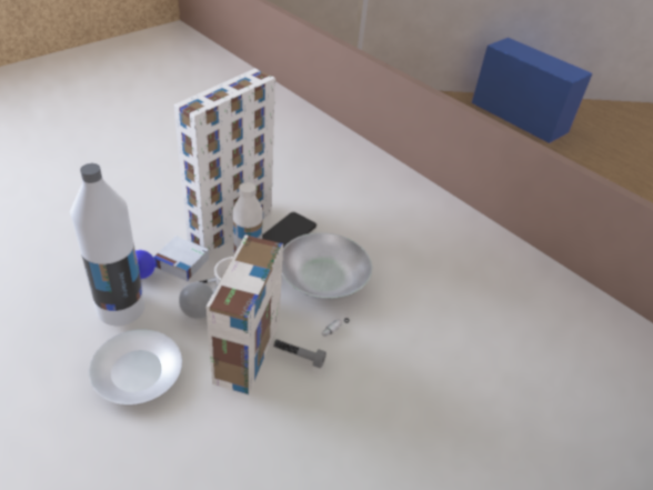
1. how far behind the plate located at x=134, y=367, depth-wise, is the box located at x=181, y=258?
Approx. 0.17 m
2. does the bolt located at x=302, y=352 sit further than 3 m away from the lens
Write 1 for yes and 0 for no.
0
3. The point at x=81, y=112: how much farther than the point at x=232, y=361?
Approx. 0.65 m
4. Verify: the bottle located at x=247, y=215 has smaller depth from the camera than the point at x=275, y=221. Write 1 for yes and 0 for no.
1
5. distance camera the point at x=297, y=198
Approx. 1.38 m
